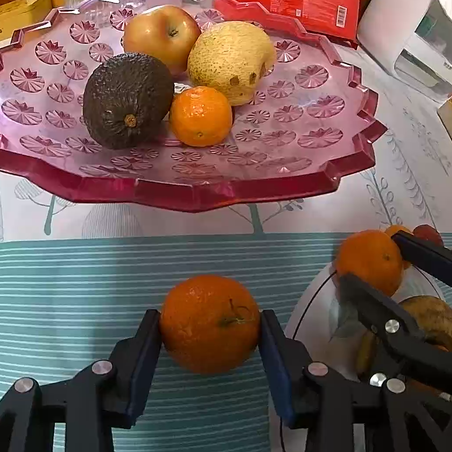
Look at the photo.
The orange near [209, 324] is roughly 4.1 cm across.
